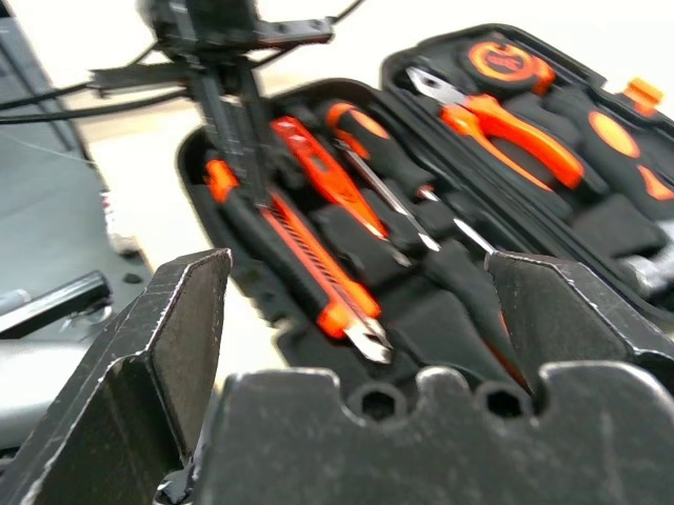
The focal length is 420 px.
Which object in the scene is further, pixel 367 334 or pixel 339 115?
pixel 339 115

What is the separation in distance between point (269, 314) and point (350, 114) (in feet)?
0.478

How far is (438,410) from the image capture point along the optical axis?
0.047 metres

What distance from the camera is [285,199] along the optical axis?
225mm

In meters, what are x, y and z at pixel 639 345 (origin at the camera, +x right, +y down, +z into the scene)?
(0.043, 0.013, 0.058)

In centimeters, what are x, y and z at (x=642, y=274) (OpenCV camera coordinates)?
(16.0, 1.2, 21.2)

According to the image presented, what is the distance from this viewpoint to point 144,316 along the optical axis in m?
0.063

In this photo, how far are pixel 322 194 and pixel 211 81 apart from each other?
0.082 metres

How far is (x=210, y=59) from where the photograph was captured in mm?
200

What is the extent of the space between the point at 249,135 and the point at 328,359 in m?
0.115

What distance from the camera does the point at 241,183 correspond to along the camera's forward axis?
218 mm

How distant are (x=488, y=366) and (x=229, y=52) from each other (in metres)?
0.188

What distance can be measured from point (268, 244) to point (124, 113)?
169 millimetres

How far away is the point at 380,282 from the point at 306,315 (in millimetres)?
42

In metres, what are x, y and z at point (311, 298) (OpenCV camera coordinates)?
(-0.010, 0.022, 0.191)

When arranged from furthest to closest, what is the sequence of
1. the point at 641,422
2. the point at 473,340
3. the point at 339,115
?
the point at 339,115
the point at 473,340
the point at 641,422

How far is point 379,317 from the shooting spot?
0.664ft

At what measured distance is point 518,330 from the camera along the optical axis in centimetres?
8.9

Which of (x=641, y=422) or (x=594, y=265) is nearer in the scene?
(x=641, y=422)

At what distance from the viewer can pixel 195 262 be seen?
0.081 meters

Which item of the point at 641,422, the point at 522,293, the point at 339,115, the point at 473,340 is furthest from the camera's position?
the point at 339,115

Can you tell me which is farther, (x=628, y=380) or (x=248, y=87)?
(x=248, y=87)

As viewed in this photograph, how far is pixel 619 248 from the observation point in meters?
0.219
